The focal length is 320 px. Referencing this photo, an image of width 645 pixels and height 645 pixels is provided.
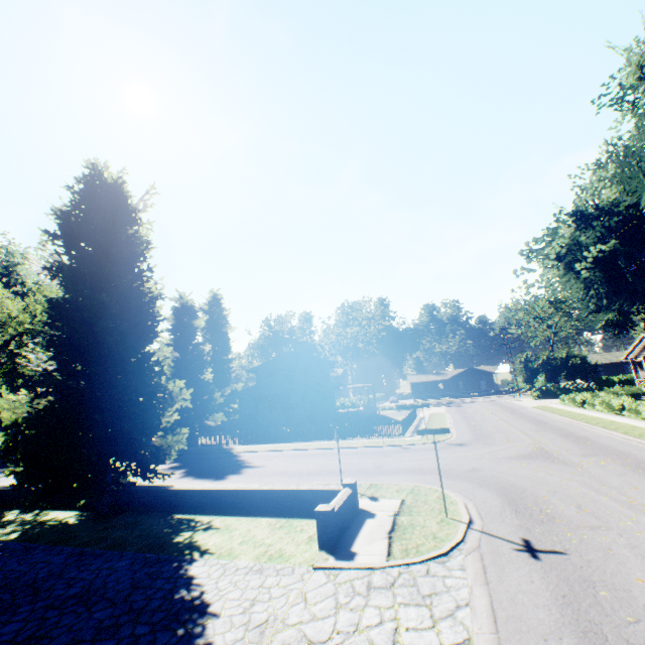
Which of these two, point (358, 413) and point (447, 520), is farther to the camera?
point (358, 413)

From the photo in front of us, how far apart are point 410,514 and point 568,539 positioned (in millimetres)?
3912

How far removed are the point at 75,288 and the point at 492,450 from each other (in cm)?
2160

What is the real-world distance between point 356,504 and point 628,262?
19.7m

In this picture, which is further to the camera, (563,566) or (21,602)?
(21,602)

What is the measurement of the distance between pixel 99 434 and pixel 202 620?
344 inches

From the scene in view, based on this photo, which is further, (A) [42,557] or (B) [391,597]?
(A) [42,557]

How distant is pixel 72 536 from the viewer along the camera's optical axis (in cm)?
1109

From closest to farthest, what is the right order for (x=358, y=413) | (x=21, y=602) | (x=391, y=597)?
(x=391, y=597)
(x=21, y=602)
(x=358, y=413)

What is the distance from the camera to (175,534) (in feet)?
34.0

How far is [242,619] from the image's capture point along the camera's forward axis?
19.8 feet

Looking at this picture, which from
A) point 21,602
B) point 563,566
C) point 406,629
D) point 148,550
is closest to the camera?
point 406,629

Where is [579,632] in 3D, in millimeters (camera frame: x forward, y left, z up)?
(4941, -3945, -4748)

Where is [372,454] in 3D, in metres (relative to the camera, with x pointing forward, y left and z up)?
(19.98, -3.09, -8.15)

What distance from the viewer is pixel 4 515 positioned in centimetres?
1449

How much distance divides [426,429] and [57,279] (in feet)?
55.4

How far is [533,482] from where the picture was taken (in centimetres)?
1188

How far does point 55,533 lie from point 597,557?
53.4ft

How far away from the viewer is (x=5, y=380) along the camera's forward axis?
77.3 feet

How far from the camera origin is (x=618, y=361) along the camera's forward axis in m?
68.6

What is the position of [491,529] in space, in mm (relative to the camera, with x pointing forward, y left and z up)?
(8555, -4478, -5494)

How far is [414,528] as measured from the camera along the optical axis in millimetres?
8867

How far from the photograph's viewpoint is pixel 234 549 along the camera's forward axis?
891 cm
